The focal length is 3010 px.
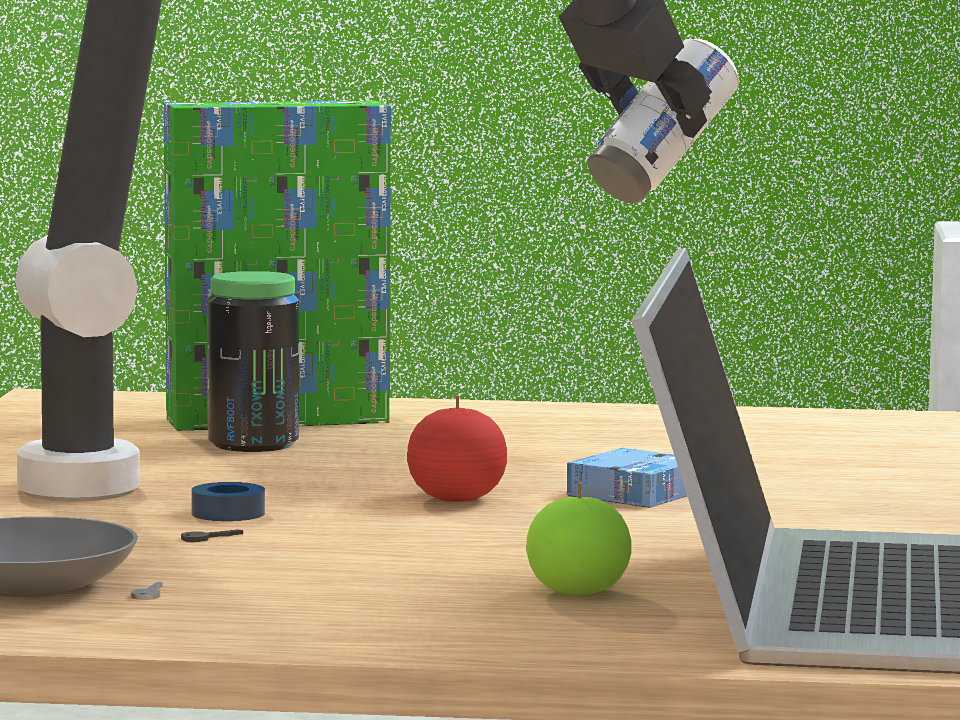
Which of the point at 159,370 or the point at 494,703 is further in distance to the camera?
the point at 159,370

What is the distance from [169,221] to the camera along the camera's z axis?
2620mm

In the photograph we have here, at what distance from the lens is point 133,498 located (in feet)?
7.654

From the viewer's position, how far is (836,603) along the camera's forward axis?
1.959 m

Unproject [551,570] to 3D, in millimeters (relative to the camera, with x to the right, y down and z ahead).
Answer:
(48, 140, 2003)

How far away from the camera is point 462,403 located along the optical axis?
2770 millimetres

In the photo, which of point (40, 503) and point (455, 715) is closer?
point (455, 715)

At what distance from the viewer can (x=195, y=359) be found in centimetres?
261.3

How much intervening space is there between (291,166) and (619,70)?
1.024 ft

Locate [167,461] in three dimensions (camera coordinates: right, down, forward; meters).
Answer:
(-0.258, 0.084, 2.482)

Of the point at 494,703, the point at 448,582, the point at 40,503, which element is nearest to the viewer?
the point at 494,703

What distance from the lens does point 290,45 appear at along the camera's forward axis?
17.776 feet

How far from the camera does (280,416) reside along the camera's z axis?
2525mm

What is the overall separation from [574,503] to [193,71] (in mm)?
3448

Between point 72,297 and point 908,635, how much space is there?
0.747 metres

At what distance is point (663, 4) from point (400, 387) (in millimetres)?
3179

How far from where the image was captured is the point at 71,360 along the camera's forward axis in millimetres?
2319

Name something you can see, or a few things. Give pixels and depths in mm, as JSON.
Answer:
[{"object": "box", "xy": [290, 221], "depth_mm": 2616}]
